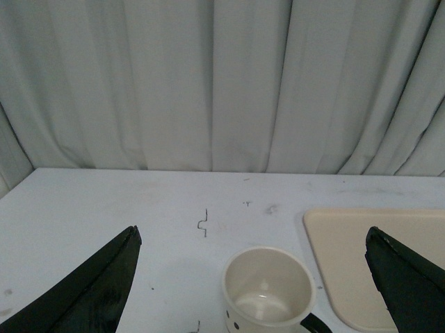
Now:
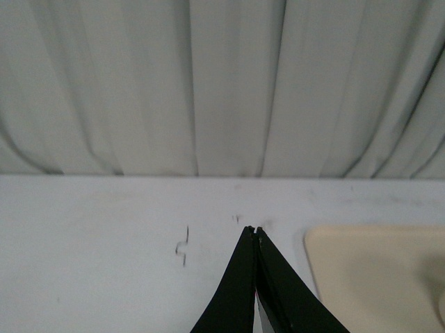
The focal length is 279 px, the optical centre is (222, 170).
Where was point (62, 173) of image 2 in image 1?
[95, 167]
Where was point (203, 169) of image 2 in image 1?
[217, 165]
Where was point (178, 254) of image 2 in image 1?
[200, 229]
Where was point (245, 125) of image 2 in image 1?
[254, 126]
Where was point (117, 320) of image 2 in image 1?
[155, 274]
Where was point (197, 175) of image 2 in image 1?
[211, 170]
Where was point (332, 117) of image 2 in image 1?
[325, 120]
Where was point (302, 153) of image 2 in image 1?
[302, 151]
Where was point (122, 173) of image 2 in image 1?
[147, 168]
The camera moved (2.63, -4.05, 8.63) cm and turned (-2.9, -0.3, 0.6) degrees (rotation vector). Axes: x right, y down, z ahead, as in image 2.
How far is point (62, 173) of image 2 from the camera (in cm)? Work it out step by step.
In image 1: (95, 167)
Lens distortion: small
Corrected for the turn = (95, 167) rotated by (2.9, 0.3, -0.6) degrees = (96, 154)
Disparity in x = 96 - 62 = 34 px
Pixels from centre = 96 - 222 = -126 px
Depth = (focal length · move right - pixels from centre · move ahead) / disparity = (279 · 2.63 - (-126) · 8.63) / 34 = (733.77 - (-1087.38)) / 34 = 1821.15 / 34 = 53.6 cm
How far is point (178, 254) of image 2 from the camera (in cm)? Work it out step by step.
In image 1: (200, 229)
Lens distortion: small
Corrected for the turn = (200, 229) rotated by (2.9, 0.3, -0.6) degrees = (202, 215)
Disparity in y = 215 - 254 = -39 px
Pixels from centre = 215 - 170 = 45 px
Depth = (focal length · move down - pixels from centre · move ahead) / disparity = (279 · (-4.05) - 45 · 8.63) / (-39) = (-1129.95 - 388.35) / (-39) = -1518.3 / (-39) = 38.9 cm
